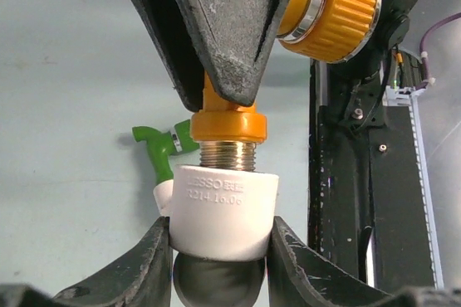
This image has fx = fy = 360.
the white elbow fitting located at column 223, row 202 z distance from camera: 11.4 centimeters
the white elbow fitting located at column 223, row 202 breadth: 3.5 centimeters
